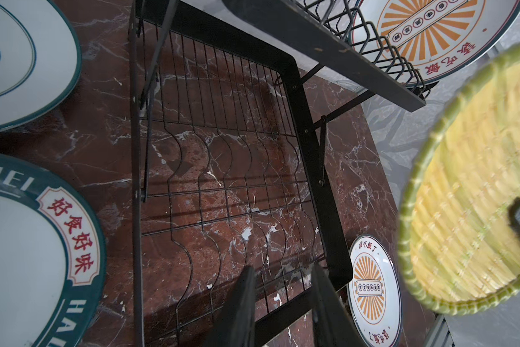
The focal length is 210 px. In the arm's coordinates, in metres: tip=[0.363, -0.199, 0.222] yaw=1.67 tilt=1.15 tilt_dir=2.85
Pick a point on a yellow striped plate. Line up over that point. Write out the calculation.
Yellow striped plate: pixel (475, 199)
Spot straight below the gripper: (165, 286)
Gap right in the image ≈ 0.118 m
Gap up in the image ≈ 0.046 m
Image right, in the arm's axes = (cos(yaw), sin(yaw)) = (cos(1.67), sin(1.67)) = (-0.099, 0.995)
Image up, in the arm's axes = (-sin(yaw), cos(yaw)) = (-0.995, -0.099)
Move = gap right × image right + gap up × image up = 0.118 × (-0.099, 0.995) + 0.046 × (-0.995, -0.099) = (-0.057, 0.113) m
Target = tip + move = (0.363, -0.199) + (-0.057, 0.113) = (0.306, -0.086) m
Distance to move = √((-0.057)² + 0.113²) = 0.127 m
Lined up before moving (within 0.02 m)? 0.127 ≥ 0.02, so no
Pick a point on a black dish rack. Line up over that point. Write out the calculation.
Black dish rack: pixel (316, 152)
Spot straight below the gripper: (165, 286)
Gap right in the image ≈ 0.192 m
Gap up in the image ≈ 0.206 m
Image right, in the arm's axes = (cos(yaw), sin(yaw)) = (cos(1.67), sin(1.67)) = (-0.099, 0.995)
Image up, in the arm's axes = (-sin(yaw), cos(yaw)) = (-0.995, -0.099)
Move = gap right × image right + gap up × image up = 0.192 × (-0.099, 0.995) + 0.206 × (-0.995, -0.099) = (-0.224, 0.171) m
Target = tip + move = (0.363, -0.199) + (-0.224, 0.171) = (0.139, -0.028) m
Distance to move = √((-0.224)² + 0.171²) = 0.282 m
Lined up before moving (within 0.02 m)? 0.282 ≥ 0.02, so no
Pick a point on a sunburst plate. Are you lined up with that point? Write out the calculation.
Sunburst plate: pixel (442, 20)
Spot straight below the gripper: (165, 286)
Gap right in the image ≈ 0.159 m
Gap up in the image ≈ 0.252 m
Image right, in the arm's axes = (cos(yaw), sin(yaw)) = (cos(1.67), sin(1.67)) = (-0.099, 0.995)
Image up, in the arm's axes = (-sin(yaw), cos(yaw)) = (-0.995, -0.099)
Move = gap right × image right + gap up × image up = 0.159 × (-0.099, 0.995) + 0.252 × (-0.995, -0.099) = (-0.266, 0.133) m
Target = tip + move = (0.363, -0.199) + (-0.266, 0.133) = (0.097, -0.066) m
Distance to move = √((-0.266)² + 0.133²) = 0.297 m
Lined up (within 0.02 m)? 0.297 ≥ 0.02, so no
